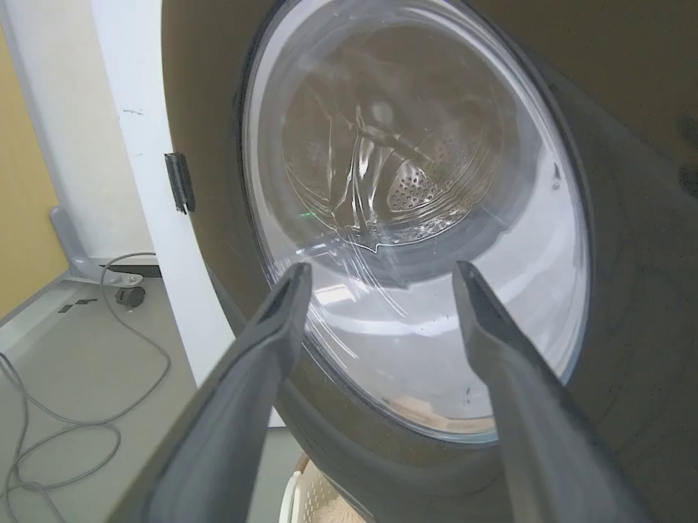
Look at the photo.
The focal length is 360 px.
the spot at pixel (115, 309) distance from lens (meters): 0.99
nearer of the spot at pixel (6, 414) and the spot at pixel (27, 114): spot at pixel (6, 414)
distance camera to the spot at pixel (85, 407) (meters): 0.73
